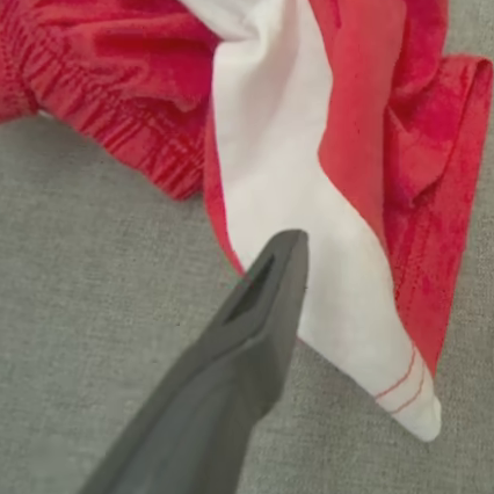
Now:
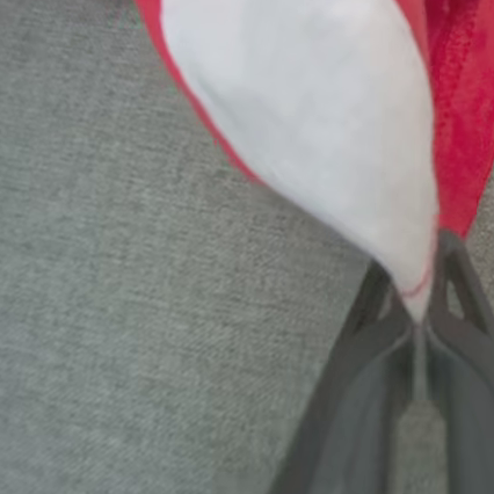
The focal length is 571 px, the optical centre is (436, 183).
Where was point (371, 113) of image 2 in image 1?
[370, 286]
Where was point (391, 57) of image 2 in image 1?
[380, 254]
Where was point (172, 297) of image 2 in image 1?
hidden
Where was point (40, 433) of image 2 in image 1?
out of view
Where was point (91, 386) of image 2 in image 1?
hidden
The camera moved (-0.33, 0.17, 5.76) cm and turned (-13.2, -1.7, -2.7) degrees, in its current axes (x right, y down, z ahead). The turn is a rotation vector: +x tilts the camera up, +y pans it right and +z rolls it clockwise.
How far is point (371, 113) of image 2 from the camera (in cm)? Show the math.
Match in image 1: (370, 286)
Lens distortion: small
Without the rotation = (370, 286) rotated by (13.2, 1.7, 2.7) degrees = (386, 150)
Parallax in y = 150 - 113 = 37 px
Pixels from centre = 150 - 183 = -33 px
Depth = (focal length · move down - pixels from centre · move ahead) / parallax = (571 · 0.17 - (-33) · 5.76) / 37 = (97.07 - (-190.08)) / 37 = 287.15 / 37 = 7.8 cm
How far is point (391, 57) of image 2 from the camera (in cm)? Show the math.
Match in image 1: (380, 254)
Lens distortion: small
Without the rotation = (380, 254) rotated by (13.2, 1.7, 2.7) degrees = (397, 120)
Parallax in y = 120 - 57 = 63 px
Pixels from centre = 120 - 183 = -63 px
Depth = (focal length · move down - pixels from centre · move ahead) / parallax = (571 · 0.17 - (-63) · 5.76) / 63 = (97.07 - (-362.88)) / 63 = 459.95 / 63 = 7.3 cm
